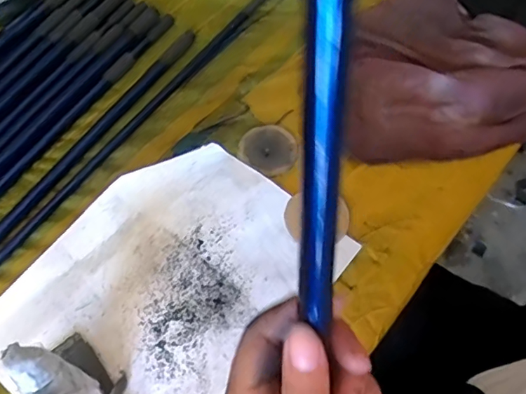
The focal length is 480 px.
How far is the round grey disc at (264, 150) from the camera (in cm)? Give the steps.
Edges: (237, 151), (298, 151)
Real size: about 6.1 cm
Size in the image = 298 - 237 = 61 px
Depth = focal length * real size / size in the image = 480 * 6.1 / 61 = 48.0 cm
